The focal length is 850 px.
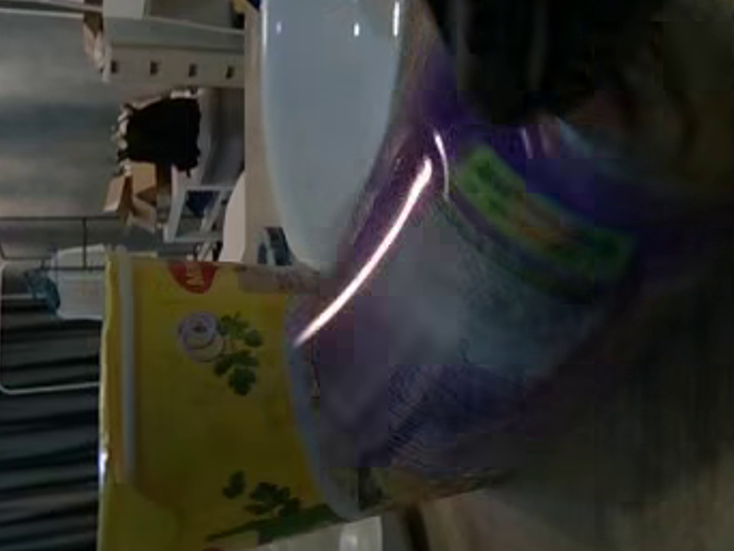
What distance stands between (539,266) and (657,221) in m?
0.02

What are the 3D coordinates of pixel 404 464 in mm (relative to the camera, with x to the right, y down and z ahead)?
(8, 38, 178)

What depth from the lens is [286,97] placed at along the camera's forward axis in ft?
1.03

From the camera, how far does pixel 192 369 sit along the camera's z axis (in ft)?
0.72

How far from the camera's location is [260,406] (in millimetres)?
224

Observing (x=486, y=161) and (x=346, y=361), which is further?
(x=346, y=361)

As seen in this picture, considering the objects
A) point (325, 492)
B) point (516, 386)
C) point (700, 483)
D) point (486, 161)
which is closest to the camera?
point (486, 161)

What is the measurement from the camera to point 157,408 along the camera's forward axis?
213 mm

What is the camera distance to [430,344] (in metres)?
0.14

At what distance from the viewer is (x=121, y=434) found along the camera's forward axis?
8.22 inches

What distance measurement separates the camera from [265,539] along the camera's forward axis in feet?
0.80

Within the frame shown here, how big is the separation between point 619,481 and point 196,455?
101 mm

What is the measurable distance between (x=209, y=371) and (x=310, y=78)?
13.3cm

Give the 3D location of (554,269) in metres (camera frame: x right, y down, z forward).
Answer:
(0.028, -0.001, 0.124)

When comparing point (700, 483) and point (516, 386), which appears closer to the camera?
point (516, 386)

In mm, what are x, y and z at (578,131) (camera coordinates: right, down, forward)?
(28, -19, 111)

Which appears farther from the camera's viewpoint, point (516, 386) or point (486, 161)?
point (516, 386)

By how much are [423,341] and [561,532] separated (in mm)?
110

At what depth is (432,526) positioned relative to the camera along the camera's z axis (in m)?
0.32

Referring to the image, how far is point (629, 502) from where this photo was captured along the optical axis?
0.647 feet

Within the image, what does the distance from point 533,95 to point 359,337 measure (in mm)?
75

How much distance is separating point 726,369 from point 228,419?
11.9 centimetres

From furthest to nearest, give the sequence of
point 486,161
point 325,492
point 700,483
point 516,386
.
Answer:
1. point 325,492
2. point 700,483
3. point 516,386
4. point 486,161
